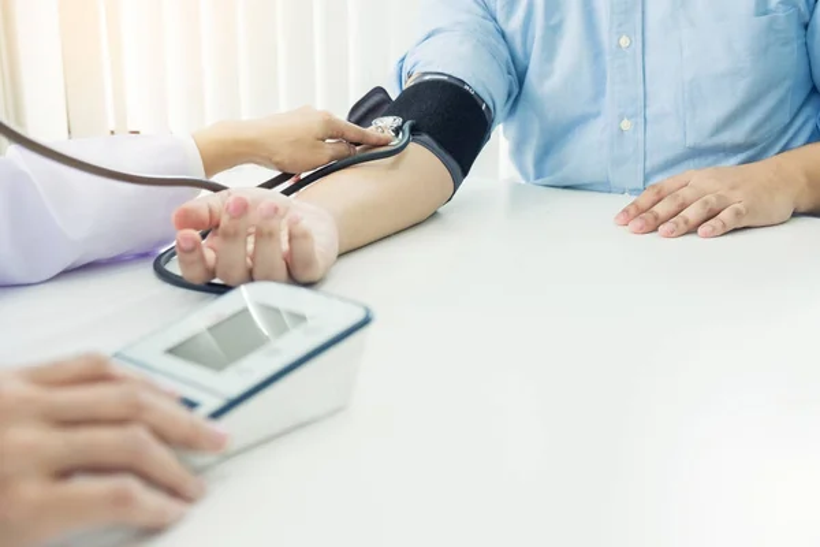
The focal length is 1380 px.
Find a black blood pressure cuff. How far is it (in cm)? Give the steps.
Pixel: (435, 119)
Edge pixels: (369, 92), (487, 140)
Size in pixels = sqrt((487 - 369)**2 + (140 - 92)**2) = 127 px
True size ~ 13.3 cm
Distance = focal length * true size / size in pixels = 1380 * 13.3 / 127 = 144.5 cm
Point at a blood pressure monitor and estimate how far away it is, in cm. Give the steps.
Pixel: (258, 360)
Edge pixels: (116, 360), (362, 343)
Size in pixels = sqrt((362 - 116)**2 + (360 - 343)**2) = 247 px
True size ~ 15.8 cm
Distance = focal length * true size / size in pixels = 1380 * 15.8 / 247 = 88.3 cm
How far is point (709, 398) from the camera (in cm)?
94.1
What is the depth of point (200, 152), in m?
1.277
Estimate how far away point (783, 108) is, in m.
1.508
